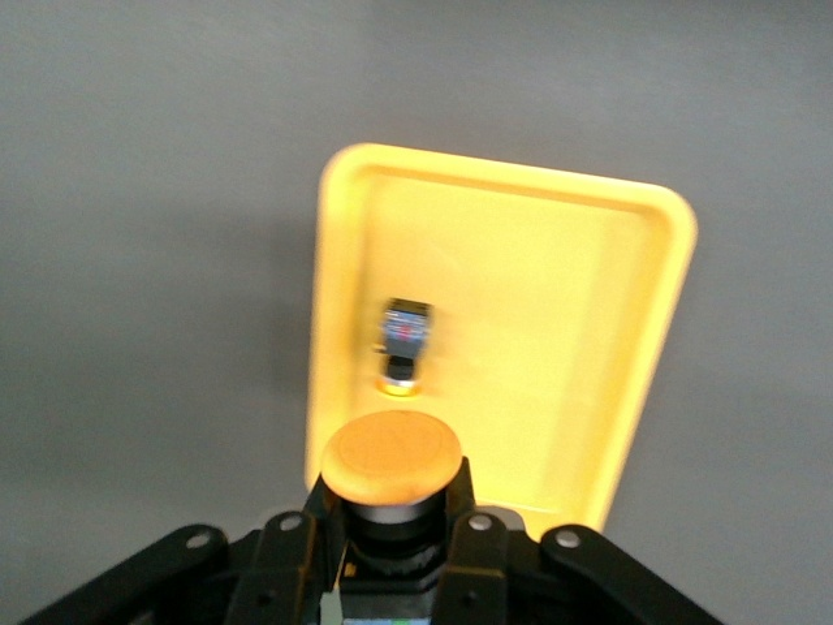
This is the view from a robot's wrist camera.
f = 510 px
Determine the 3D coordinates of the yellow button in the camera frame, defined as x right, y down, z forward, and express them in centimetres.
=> [-0.7, 3.7, 13.3]
